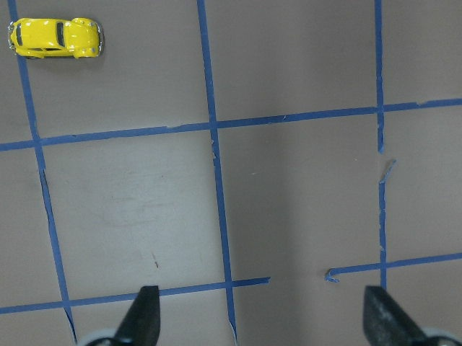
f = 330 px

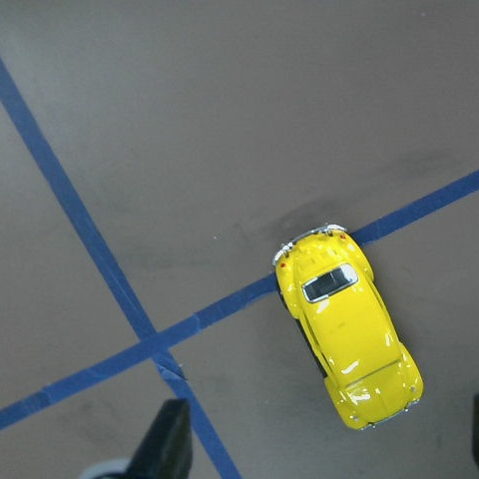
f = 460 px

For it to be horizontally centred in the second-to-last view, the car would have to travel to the right.
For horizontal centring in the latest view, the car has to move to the left.
